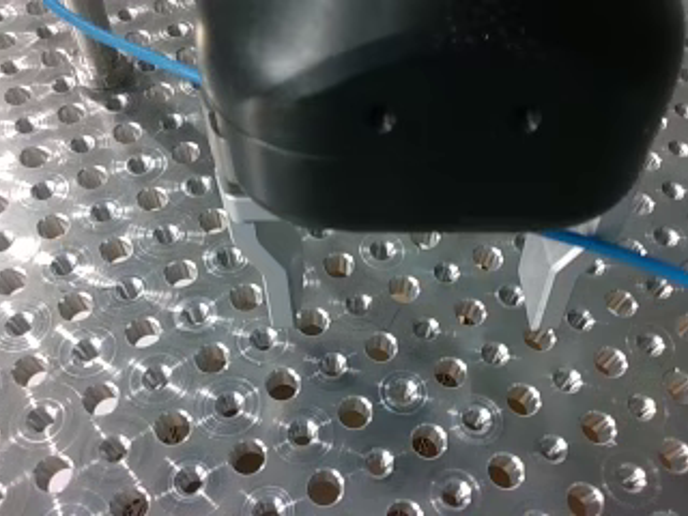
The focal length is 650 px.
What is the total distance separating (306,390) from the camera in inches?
6.65

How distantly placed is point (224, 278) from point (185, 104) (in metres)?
0.070

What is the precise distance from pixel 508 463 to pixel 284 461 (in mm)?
56

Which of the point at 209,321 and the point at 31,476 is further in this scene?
the point at 209,321

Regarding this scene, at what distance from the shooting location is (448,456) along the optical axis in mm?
161

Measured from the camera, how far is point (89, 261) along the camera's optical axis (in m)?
0.187

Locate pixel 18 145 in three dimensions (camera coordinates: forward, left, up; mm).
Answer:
(209, 101, 35)

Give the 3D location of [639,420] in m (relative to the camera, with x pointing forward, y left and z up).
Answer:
(0.168, -0.078, -0.043)

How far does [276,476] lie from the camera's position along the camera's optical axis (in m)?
0.157

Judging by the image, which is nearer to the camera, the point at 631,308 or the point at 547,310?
the point at 547,310

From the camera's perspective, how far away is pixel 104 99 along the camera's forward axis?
0.724ft

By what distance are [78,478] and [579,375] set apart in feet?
0.423

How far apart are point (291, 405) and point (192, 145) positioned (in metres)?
0.094

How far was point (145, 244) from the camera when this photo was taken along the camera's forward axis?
0.191m

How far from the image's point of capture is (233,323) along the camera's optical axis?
17.8 centimetres

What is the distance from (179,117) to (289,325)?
0.094 m

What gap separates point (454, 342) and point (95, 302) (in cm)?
9.8

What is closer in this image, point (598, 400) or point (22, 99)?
point (598, 400)

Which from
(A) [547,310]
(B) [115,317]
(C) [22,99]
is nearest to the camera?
(A) [547,310]

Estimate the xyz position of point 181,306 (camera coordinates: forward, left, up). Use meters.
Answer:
(0.180, 0.044, -0.013)

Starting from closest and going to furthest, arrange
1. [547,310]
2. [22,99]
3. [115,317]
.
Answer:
[547,310] < [115,317] < [22,99]

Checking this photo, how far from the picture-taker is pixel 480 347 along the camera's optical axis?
0.583 feet

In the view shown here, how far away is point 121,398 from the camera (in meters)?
0.166
